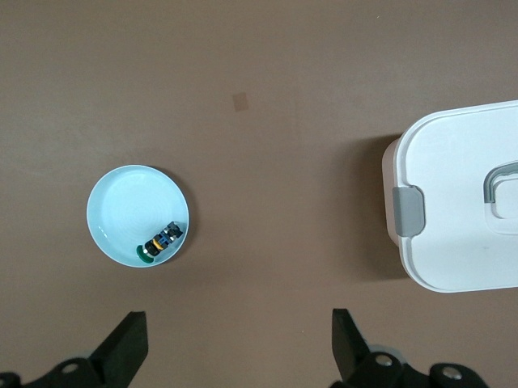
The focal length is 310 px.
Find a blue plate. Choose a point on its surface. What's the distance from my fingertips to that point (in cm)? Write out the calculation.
Where the fingertips would meet: at (241, 315), depth ≈ 16.4 cm
Blue plate: at (135, 200), depth ≈ 56.8 cm
Ahead = object depth - fingertip depth = 56.8 - 16.4 = 40.4 cm
Right of the fingertips ≈ -21.8 cm
Down from the fingertips ≈ -5.8 cm
Total distance = √(ahead² + right² + down²) = √(40.4² + (-21.8)² + (-5.8)²) = 46.3 cm
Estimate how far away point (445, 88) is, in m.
0.520
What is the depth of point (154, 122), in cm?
55.1
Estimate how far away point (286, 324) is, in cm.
58.7
